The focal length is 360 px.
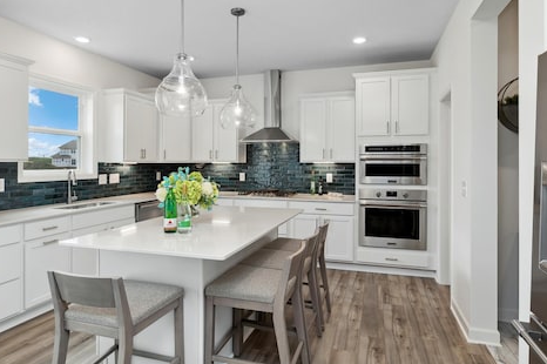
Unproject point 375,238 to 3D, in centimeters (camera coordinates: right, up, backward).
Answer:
(124, -69, -441)

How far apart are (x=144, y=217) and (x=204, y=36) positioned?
2.29 m

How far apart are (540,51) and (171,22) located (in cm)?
306

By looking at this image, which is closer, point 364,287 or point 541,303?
point 541,303

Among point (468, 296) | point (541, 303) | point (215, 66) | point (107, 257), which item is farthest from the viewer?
point (215, 66)

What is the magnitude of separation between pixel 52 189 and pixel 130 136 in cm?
112

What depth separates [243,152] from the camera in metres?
5.51

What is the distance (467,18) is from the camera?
2.66 metres

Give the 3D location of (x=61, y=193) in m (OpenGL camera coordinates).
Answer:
(-2.41, -0.12, -4.04)

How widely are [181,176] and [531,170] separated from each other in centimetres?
194

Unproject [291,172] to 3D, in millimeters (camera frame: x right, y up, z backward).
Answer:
(270, 156, -5360)

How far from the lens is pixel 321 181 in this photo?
5.20 meters

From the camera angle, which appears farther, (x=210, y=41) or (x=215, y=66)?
(x=215, y=66)

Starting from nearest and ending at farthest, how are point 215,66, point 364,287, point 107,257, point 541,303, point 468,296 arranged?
point 541,303, point 107,257, point 468,296, point 364,287, point 215,66

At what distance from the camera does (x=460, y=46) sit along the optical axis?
2.92 metres

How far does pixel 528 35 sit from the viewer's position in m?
1.68

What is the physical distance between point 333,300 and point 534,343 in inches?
95.8

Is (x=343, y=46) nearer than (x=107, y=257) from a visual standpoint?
No

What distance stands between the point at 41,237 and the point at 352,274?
3.33 metres

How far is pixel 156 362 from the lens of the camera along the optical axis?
216 centimetres

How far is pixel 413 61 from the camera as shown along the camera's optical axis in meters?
4.71

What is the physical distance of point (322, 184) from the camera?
520 centimetres

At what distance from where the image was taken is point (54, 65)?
3852mm
